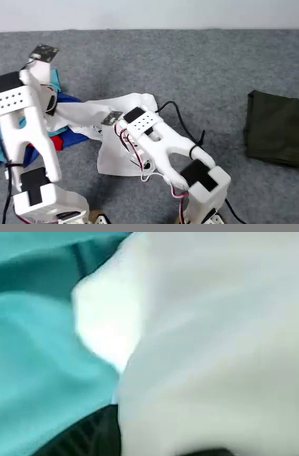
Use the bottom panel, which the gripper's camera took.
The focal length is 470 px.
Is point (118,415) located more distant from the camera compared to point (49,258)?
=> Nope.
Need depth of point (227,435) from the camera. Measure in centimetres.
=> Approx. 12 cm.
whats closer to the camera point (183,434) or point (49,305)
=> Point (183,434).
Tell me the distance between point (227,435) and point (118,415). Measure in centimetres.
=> Approx. 3 cm.
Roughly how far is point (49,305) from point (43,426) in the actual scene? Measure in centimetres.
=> Approx. 5 cm.
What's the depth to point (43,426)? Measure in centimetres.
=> Approx. 18 cm.
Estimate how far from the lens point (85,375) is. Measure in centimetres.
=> Approx. 18 cm.
